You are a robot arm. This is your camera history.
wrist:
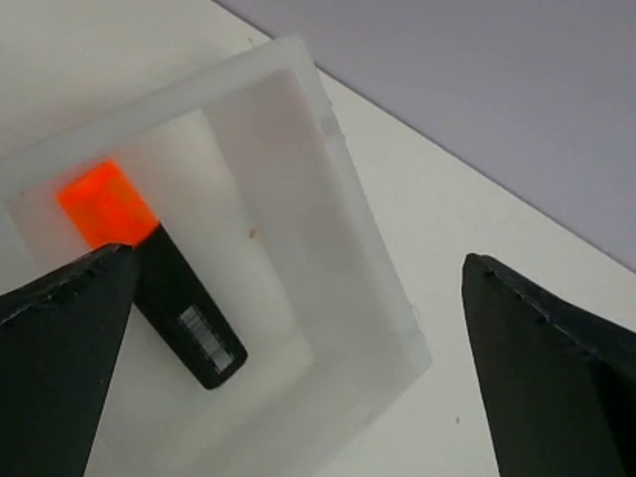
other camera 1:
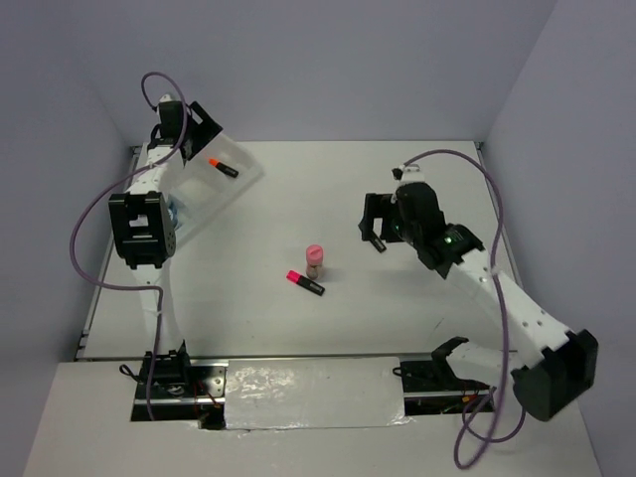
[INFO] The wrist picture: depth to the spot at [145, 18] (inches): 9.9
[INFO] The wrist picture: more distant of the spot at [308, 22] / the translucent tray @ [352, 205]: spot at [308, 22]
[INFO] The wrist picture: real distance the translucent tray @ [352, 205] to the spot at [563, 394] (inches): 5.3
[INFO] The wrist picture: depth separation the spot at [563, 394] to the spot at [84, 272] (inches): 1.1
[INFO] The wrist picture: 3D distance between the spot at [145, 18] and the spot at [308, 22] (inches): 2.8
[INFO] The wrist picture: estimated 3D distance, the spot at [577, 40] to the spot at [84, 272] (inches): 7.9
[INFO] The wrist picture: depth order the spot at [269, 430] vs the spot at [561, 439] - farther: spot at [269, 430]
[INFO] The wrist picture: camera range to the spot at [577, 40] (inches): 9.0
